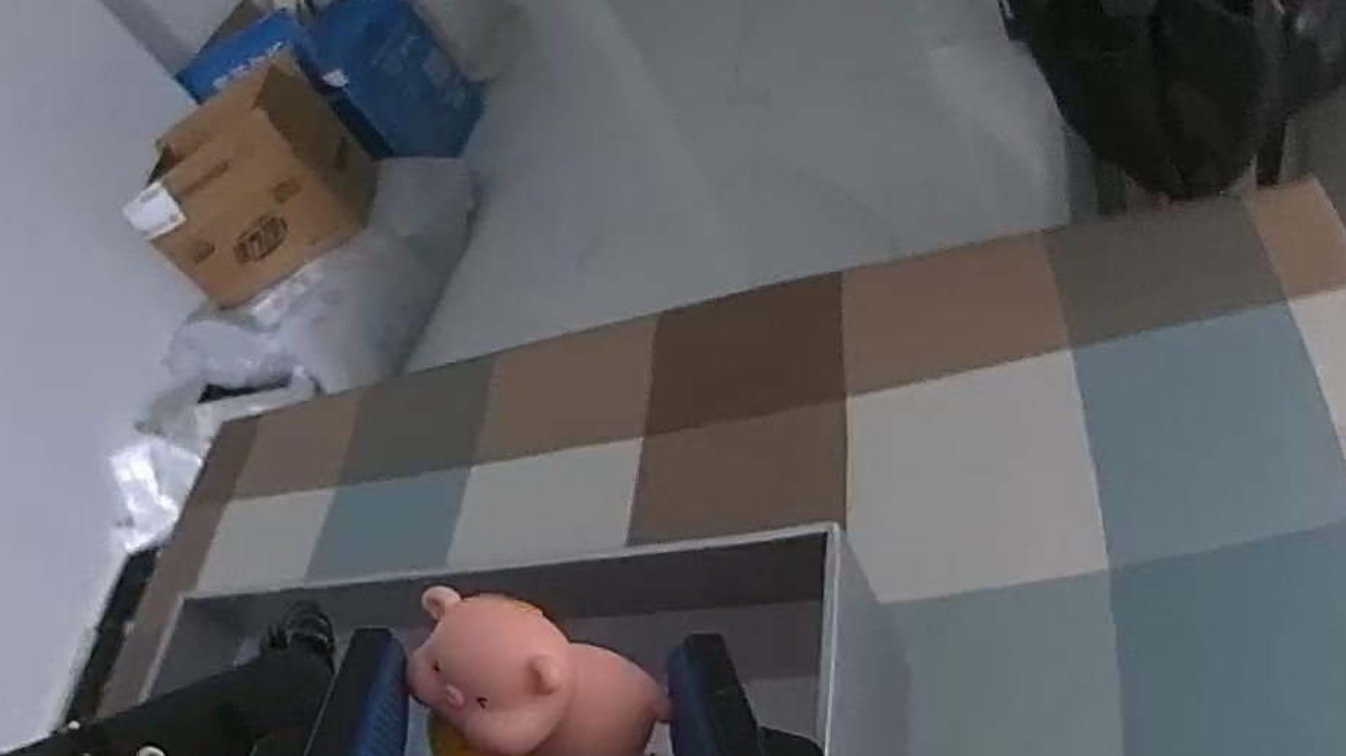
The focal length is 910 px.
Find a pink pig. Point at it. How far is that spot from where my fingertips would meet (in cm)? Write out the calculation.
Where the fingertips would meet: pixel (546, 672), depth: about 12.9 cm
Pink pig: pixel (543, 698), depth: about 10.8 cm
Ahead = object depth - fingertip depth = 10.8 - 12.9 = -2.1 cm
Right of the fingertips: about -0.1 cm
Down from the fingertips: about -0.3 cm
Total distance = sqrt(ahead^2 + right^2 + down^2) = sqrt((-2.1)^2 + (-0.1)^2 + (-0.3)^2) = 2.1 cm
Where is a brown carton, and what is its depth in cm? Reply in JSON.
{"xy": [259, 181], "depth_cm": 106.4}
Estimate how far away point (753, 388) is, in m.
0.256
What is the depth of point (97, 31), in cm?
111.8
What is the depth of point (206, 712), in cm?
13.6
